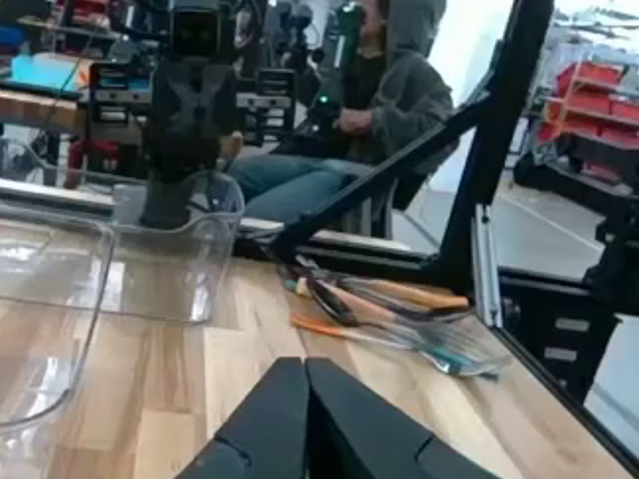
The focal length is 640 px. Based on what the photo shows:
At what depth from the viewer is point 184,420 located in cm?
41.7

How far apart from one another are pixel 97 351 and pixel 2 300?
11.3cm

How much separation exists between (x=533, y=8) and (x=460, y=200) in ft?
0.730

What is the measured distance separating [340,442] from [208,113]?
511mm

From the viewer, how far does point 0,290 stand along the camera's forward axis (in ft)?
1.762

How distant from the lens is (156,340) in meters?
0.515

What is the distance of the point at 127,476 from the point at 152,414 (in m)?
0.064

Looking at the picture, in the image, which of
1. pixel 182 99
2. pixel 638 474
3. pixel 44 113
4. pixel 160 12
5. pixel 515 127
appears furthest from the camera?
pixel 44 113

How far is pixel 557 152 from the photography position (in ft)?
3.283

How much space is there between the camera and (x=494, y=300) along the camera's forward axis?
736 mm

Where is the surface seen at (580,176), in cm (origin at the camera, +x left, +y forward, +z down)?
(-36.5, 95.3, -8.7)

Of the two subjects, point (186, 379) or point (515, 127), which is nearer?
point (186, 379)

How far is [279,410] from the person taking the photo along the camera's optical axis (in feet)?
0.266

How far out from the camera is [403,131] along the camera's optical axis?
6.302ft

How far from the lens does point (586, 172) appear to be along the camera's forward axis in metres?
0.978

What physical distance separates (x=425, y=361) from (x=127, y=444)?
0.994 ft

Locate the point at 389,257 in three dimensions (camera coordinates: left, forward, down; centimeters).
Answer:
(-8.7, 84.2, 2.4)

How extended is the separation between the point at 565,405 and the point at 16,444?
0.445m

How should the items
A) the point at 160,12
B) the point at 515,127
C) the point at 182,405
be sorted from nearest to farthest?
the point at 182,405 → the point at 160,12 → the point at 515,127

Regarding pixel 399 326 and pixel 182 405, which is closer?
pixel 182 405

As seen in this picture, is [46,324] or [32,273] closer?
[46,324]

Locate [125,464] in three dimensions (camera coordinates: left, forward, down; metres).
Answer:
(0.115, 0.360, 0.133)

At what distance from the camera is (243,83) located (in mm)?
610
